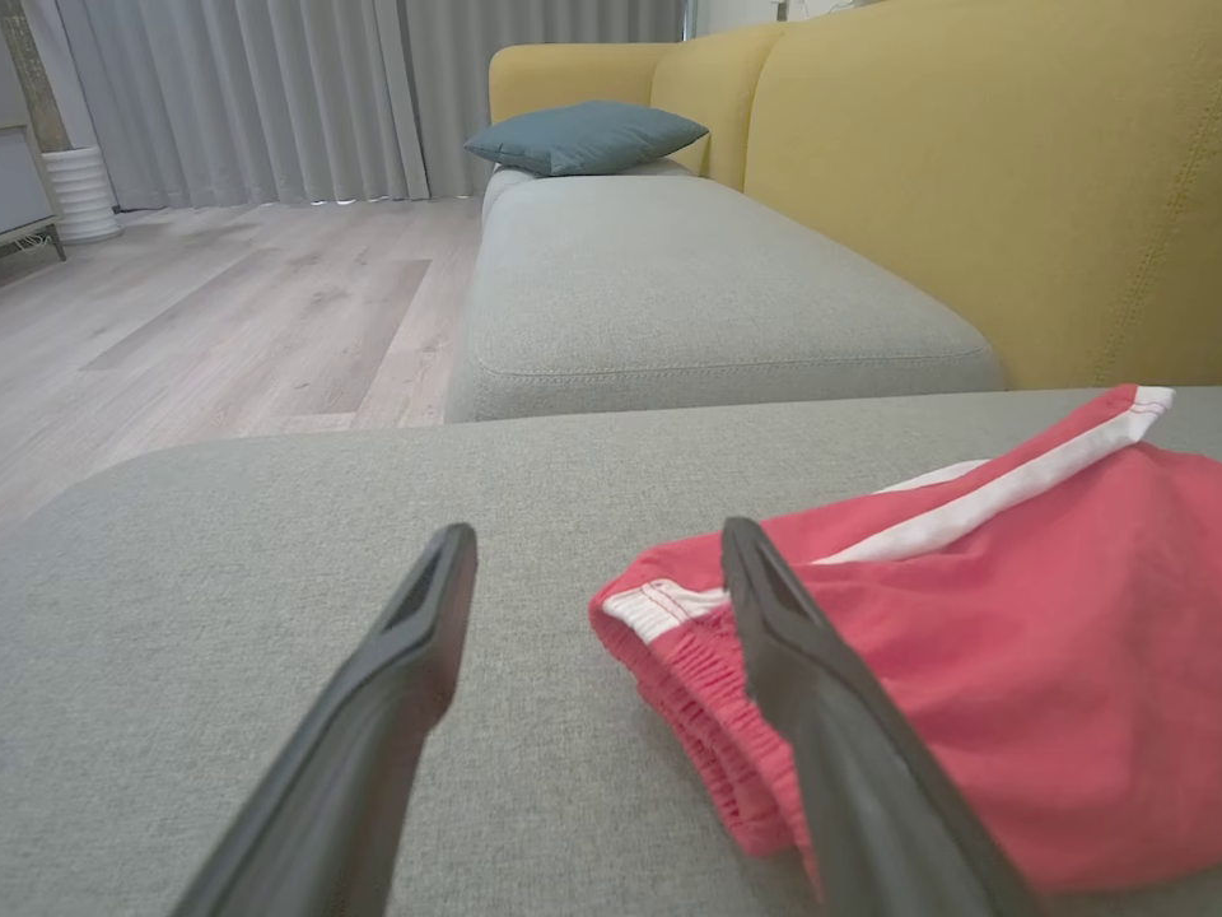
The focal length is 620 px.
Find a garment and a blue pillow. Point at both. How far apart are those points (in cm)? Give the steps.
Garment: at (1078, 662), depth ≈ 14.7 cm
Blue pillow: at (583, 134), depth ≈ 151.5 cm
Gap across the image ≈ 92.0 cm
Depth gap = 151.5 − 14.7 = 136.8 cm
Straight-line distance = √(gap across the image² + depth gap²) = √(92.0² + 136.8²) = 164.9 cm
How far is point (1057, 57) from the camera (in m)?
0.581
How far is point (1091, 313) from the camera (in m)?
0.569
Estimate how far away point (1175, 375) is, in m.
0.561
